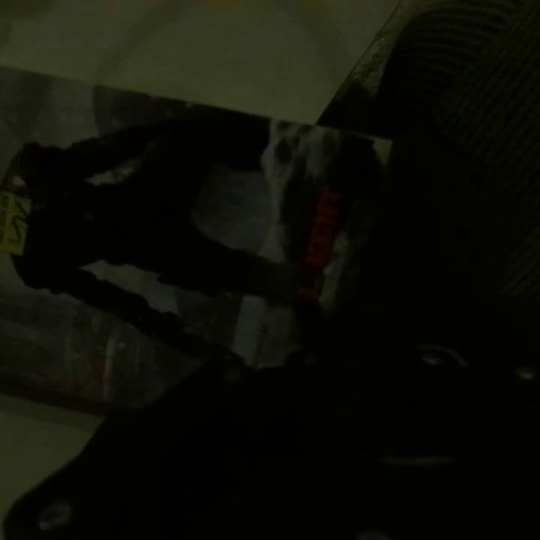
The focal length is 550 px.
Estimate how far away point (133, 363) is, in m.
0.185
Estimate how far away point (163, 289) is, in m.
0.177
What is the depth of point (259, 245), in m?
0.169
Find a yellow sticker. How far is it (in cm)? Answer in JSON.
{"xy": [15, 205], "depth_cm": 17.4}
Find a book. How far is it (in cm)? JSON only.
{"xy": [91, 237], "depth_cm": 17.5}
